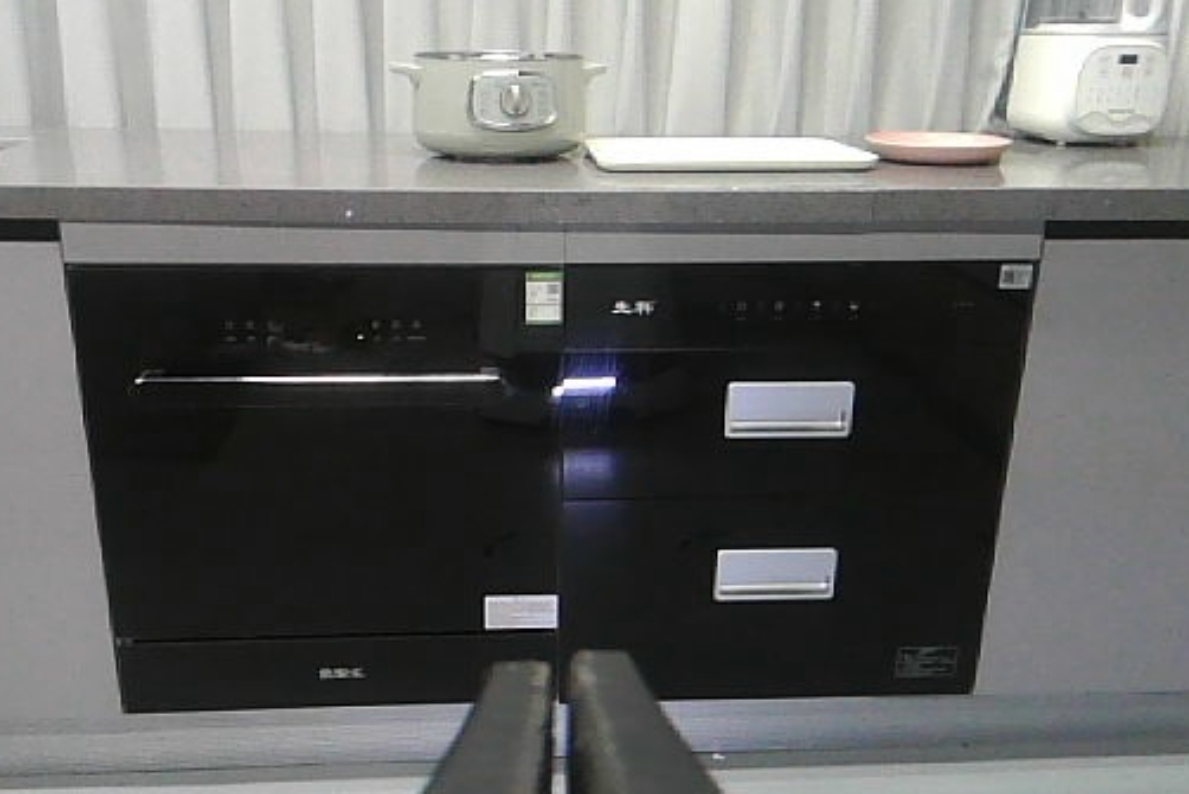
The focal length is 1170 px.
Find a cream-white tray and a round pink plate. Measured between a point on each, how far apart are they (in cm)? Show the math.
Cream-white tray: pixel (733, 152), depth: about 166.4 cm
Round pink plate: pixel (939, 148), depth: about 159.8 cm
Gap across the image: about 26.9 cm
Depth gap = 166.4 - 159.8 = 6.6 cm
Distance = sqrt(gap across the image^2 + depth gap^2) = sqrt(26.9^2 + 6.6^2) = 27.7 cm
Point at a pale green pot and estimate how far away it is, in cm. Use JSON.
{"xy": [500, 105], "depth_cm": 154.8}
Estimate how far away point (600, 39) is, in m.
1.954
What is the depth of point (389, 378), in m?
1.449
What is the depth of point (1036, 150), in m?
1.772
